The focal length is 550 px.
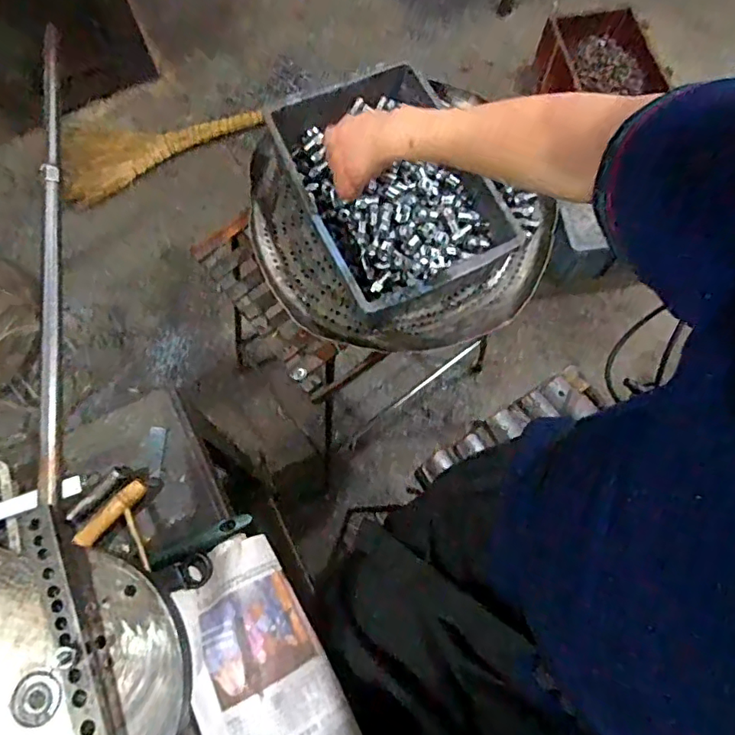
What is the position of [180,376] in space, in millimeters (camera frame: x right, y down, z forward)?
(-464, 21, 1356)

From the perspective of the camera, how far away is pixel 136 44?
4.983ft

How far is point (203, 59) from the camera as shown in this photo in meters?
1.661

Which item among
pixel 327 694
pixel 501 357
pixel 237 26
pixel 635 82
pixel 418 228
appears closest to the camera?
pixel 327 694

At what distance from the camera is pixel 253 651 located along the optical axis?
47.7cm

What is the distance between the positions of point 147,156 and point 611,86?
1.283 meters

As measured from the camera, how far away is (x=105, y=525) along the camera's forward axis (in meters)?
0.508

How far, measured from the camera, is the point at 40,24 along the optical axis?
134.5 cm

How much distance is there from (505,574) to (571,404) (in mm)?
288

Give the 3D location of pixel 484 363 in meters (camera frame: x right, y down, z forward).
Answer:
(0.282, -0.011, 1.331)

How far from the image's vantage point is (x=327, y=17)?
181.2 centimetres

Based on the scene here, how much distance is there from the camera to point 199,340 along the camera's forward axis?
4.609ft

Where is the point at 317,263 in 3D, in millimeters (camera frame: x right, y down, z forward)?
(-64, -132, 698)

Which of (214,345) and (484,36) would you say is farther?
(484,36)

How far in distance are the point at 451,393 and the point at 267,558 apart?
854 mm

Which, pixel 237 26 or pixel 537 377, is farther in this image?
pixel 237 26

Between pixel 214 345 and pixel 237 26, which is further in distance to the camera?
pixel 237 26

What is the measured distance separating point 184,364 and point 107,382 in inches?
7.32

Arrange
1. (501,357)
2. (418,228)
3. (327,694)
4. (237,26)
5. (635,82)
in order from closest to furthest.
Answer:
(327,694)
(418,228)
(501,357)
(635,82)
(237,26)

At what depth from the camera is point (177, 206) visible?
1.502m

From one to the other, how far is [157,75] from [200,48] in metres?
0.191

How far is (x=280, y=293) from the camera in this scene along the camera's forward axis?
672mm

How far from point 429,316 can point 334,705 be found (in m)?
0.421
